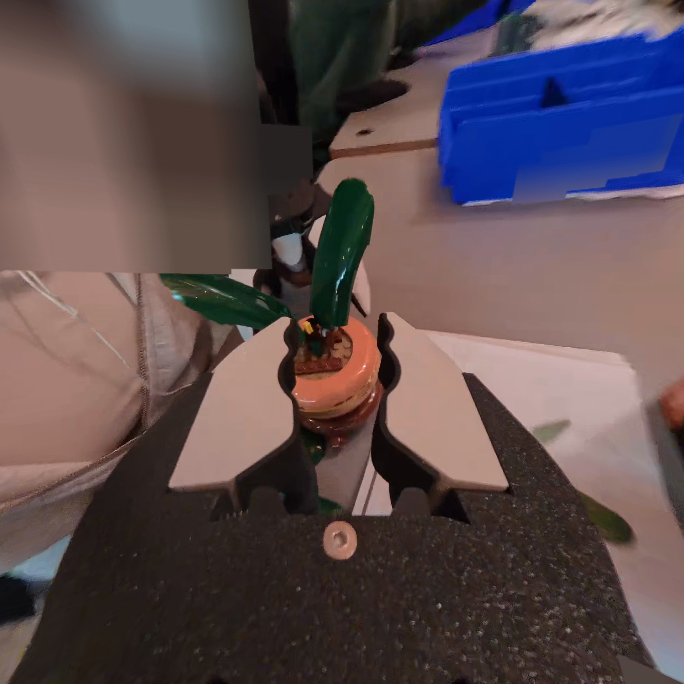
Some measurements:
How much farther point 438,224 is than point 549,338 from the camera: 13.3 cm.
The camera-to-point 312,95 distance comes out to 77.3 cm.
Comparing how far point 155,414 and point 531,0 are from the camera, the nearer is point 155,414.
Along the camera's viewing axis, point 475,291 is 30.2 cm out.
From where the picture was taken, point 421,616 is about 4.1 cm away.
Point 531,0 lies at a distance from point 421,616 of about 166.0 cm.
